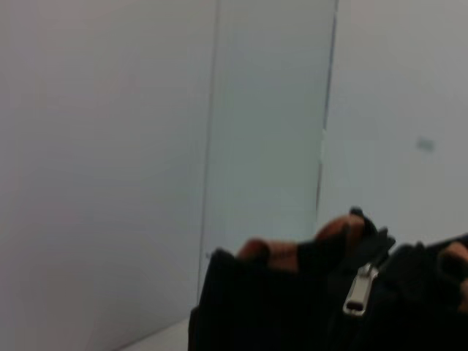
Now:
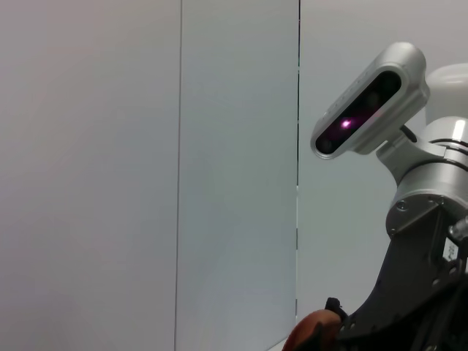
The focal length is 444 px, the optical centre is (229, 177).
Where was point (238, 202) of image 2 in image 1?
[264, 126]
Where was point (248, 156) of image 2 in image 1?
[277, 79]
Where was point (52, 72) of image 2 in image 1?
out of view
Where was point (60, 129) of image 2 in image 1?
[98, 34]
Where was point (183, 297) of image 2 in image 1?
[208, 210]
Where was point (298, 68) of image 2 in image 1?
out of view
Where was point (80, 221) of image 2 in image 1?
[117, 127]
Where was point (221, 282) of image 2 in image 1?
[245, 201]
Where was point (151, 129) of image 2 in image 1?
[185, 43]
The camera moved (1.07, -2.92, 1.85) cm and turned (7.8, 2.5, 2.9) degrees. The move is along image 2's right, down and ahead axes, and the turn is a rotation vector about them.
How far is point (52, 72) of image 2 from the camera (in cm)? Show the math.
In image 1: out of view, so can't triangulate
Estimated depth ~ 46.9 cm
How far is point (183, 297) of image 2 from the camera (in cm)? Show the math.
In image 1: (208, 210)
Lens distortion: small
With the camera's turn undone = (208, 210) rotated by (-7.8, -2.5, -2.9) degrees = (191, 274)
Shift in y = 274 - 297 = -23 px
Pixels from centre = 274 - 177 = 97 px
Depth = (focal length * move down - pixels from centre * move ahead) / shift = (444 * (-2.92) - 97 * 1.85) / (-23) = (-1296.48 - 179.45) / (-23) = -1475.93 / (-23) = 64.2 cm
